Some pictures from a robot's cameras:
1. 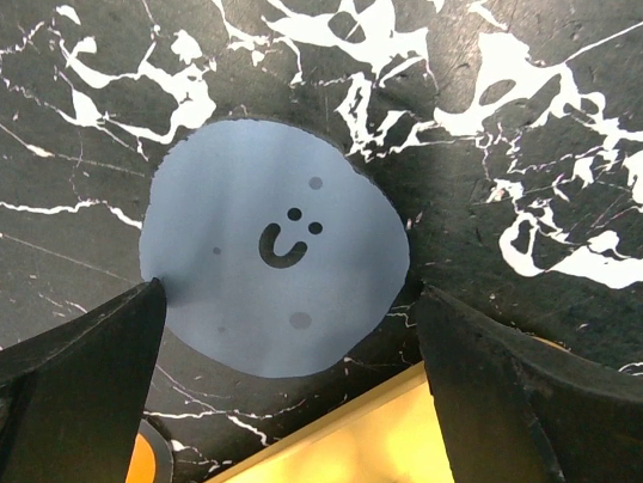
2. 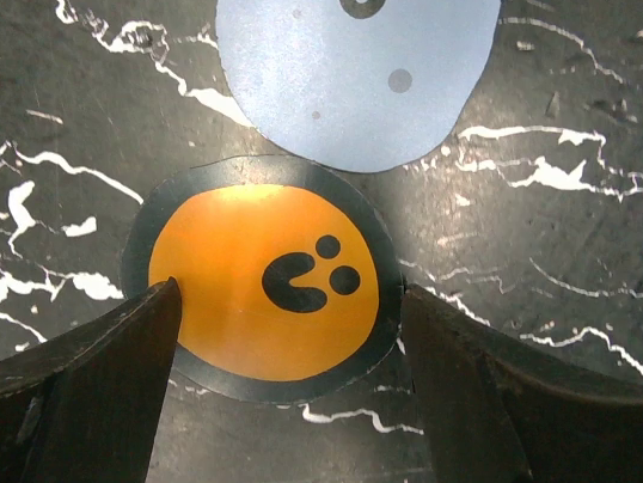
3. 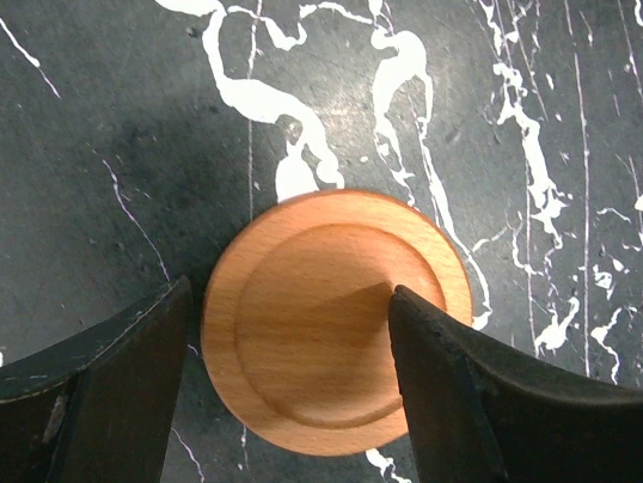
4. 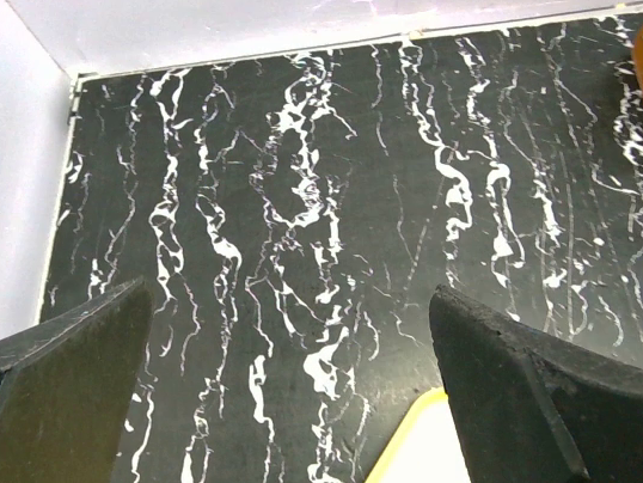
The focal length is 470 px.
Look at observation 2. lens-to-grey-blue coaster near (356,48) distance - 5.5 in
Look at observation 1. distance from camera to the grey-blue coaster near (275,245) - 5.6 in
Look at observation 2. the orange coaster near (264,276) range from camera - 5.9 in
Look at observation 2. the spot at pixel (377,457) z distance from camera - 6.5 in
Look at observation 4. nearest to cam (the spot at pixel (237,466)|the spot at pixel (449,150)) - the spot at pixel (237,466)
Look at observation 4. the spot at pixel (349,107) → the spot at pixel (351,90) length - 0.9 in
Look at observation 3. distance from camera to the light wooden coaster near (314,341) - 6.0 in
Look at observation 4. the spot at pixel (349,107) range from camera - 19.1 in
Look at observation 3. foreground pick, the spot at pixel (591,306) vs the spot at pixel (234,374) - the spot at pixel (234,374)
